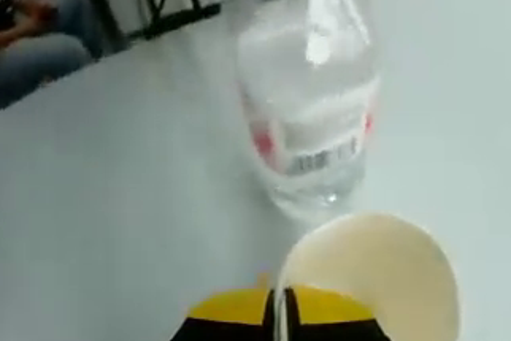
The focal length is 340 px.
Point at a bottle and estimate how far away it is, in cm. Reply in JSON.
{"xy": [305, 43], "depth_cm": 9.8}
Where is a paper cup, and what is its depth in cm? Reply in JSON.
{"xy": [378, 260], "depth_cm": 11.0}
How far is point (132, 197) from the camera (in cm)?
21.9
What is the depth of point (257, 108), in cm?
12.0
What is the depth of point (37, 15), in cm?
97.5
